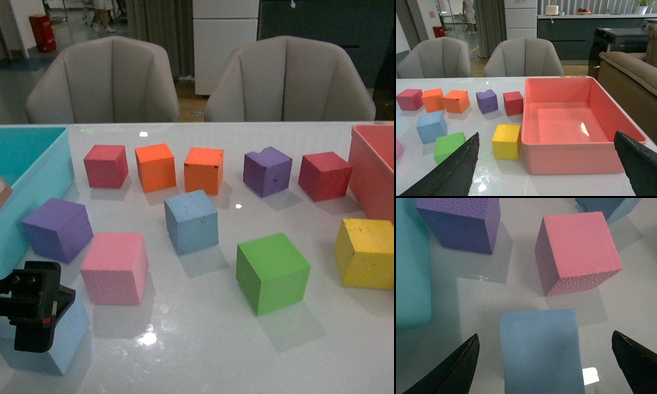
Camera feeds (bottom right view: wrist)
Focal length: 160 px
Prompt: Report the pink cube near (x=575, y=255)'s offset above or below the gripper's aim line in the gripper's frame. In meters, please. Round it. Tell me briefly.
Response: Roughly 0.03 m up.

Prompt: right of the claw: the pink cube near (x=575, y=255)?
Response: Yep.

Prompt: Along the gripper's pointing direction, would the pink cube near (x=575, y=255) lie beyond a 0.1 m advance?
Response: Nope.

